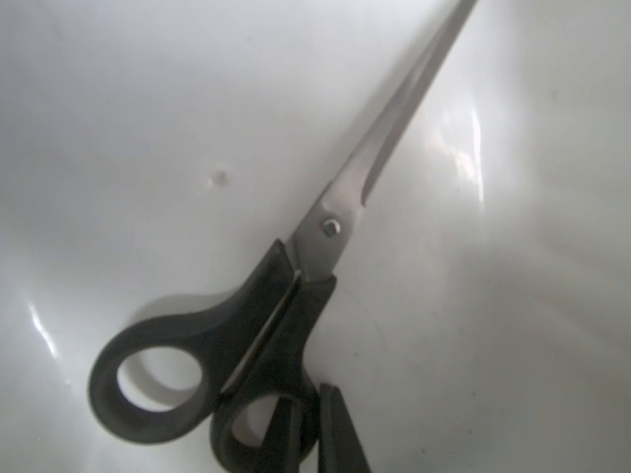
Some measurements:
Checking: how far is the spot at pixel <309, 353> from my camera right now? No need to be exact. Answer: approximately 0.09 m
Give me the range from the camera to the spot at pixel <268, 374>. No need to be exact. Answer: approximately 0.08 m
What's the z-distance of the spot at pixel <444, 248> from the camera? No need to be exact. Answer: approximately 0.08 m
